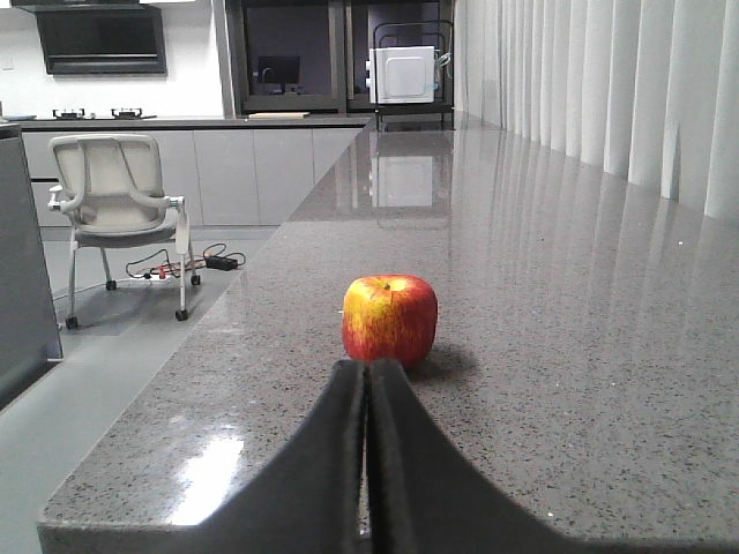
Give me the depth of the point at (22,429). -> Estimated at 190.0 centimeters.
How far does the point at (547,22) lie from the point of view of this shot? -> Maybe 179.4 centimeters.
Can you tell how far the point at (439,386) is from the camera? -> About 38.7 centimeters.
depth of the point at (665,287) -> 56.6 centimeters.
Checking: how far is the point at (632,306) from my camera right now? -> Looks like 52.2 centimeters.
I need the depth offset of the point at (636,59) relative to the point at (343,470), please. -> Roughly 107.5 centimeters farther from the camera.
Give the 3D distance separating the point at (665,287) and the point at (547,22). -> Close to 146.7 centimeters.
